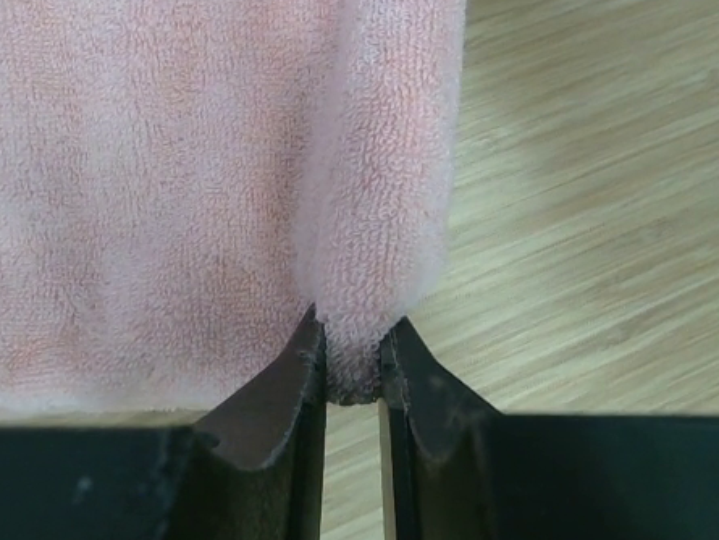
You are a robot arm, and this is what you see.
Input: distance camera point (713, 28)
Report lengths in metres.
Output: 0.201 m
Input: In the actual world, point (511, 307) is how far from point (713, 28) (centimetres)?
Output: 11.4 cm
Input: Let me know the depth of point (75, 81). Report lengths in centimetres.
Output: 16.4 cm
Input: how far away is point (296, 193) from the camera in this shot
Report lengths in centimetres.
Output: 16.6 cm
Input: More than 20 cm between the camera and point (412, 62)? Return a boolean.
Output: False
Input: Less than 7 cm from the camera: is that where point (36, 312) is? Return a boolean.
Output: False
